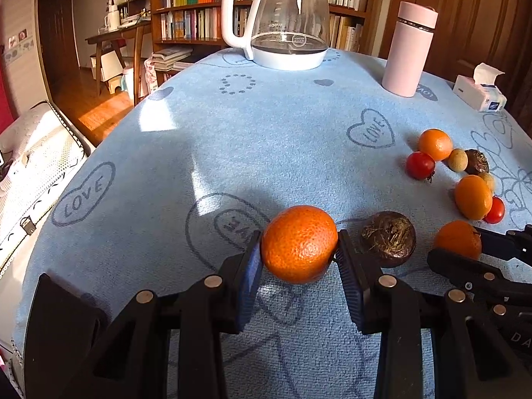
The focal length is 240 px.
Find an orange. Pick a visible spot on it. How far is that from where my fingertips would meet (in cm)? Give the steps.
Where the fingertips would meet: pixel (299, 237), depth ≈ 13.1 cm
Orange: pixel (299, 240), depth ≈ 9.9 cm
Ahead = object depth − fingertip depth = 9.9 − 13.1 = -3.2 cm
Right of the fingertips ≈ 0.0 cm
Down from the fingertips ≈ -0.7 cm
Total distance = √(ahead² + right² + down²) = √((-3.2)² + 0.0² + (-0.7)²) = 3.3 cm
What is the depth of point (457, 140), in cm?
28.3
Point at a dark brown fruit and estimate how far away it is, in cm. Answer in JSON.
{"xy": [389, 235], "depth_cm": 14.1}
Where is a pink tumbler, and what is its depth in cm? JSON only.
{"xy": [412, 38], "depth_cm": 29.2}
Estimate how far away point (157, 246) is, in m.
0.130
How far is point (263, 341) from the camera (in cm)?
10.3
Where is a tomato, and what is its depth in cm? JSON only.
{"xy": [418, 164], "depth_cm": 20.6}
